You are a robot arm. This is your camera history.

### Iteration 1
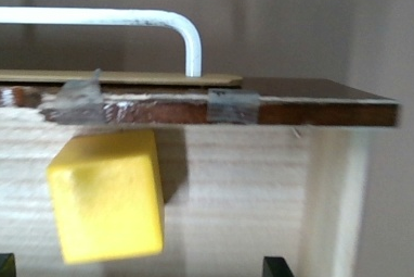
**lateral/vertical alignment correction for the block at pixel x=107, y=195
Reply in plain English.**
0.018 m to the left and 0.018 m up.

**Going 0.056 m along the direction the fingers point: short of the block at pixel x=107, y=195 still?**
No


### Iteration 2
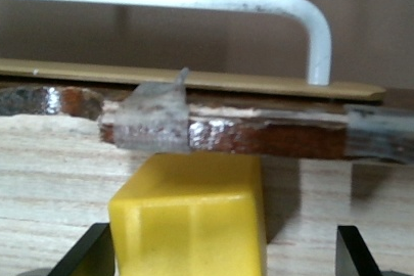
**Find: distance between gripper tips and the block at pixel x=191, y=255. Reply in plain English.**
Looks like 0.036 m.

